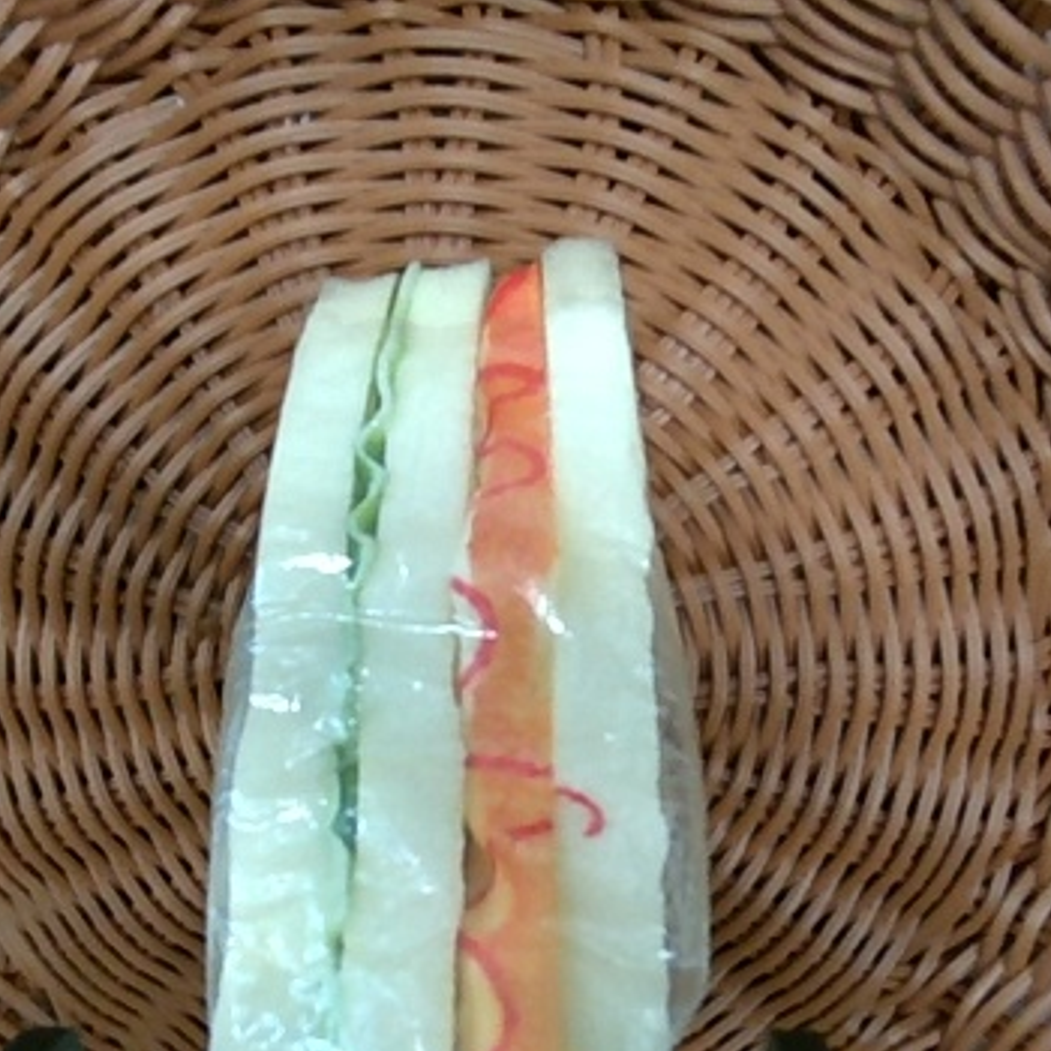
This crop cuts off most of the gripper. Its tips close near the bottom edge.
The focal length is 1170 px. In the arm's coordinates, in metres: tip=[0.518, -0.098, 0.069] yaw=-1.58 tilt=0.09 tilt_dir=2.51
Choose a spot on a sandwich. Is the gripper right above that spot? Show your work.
Sandwich: pixel (451, 842)
Spot straight below the gripper: (432, 1049)
Gap right in the picture ≈ 0.007 m
Gap up in the picture ≈ 0.042 m
Picture right, in the arm's axes = (cos(yaw), sin(yaw)) = (cos(-1.58), sin(-1.58)) = (-0.009, -1.000)
Picture up, in the arm's axes = (-sin(yaw), cos(yaw)) = (1.000, -0.009)
Move = gap right × picture right + gap up × picture up = 0.007 × (-0.009, -1.000) + 0.042 × (1.000, -0.009) = (0.042, -0.007) m
Goal = tip + move = (0.518, -0.098) + (0.042, -0.007) = (0.560, -0.105) m
Length of the move = √(0.042² + (-0.007)²) = 0.043 m
Lined up (within 0.02 m)? 0.043 ≥ 0.02, so no
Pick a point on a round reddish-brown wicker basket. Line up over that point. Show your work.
Round reddish-brown wicker basket: pixel (992, 542)
Spot straight below the gripper: (432, 1049)
Gap right in the picture ≈ 0.090 m
Gap up in the picture ≈ 0.064 m
Picture right, in the arm's axes = (cos(yaw), sin(yaw)) = (cos(-1.58), sin(-1.58)) = (-0.009, -1.000)
Picture up, in the arm's axes = (-sin(yaw), cos(yaw)) = (1.000, -0.009)
Move = gap right × picture right + gap up × picture up = 0.090 × (-0.009, -1.000) + 0.064 × (1.000, -0.009) = (0.063, -0.091) m
Goal = tip + move = (0.518, -0.098) + (0.063, -0.091) = (0.581, -0.189) m
Length of the move = √(0.063² + (-0.091)²) = 0.111 m
Lined up before moving (within 0.02 m)? 0.111 ≥ 0.02, so no
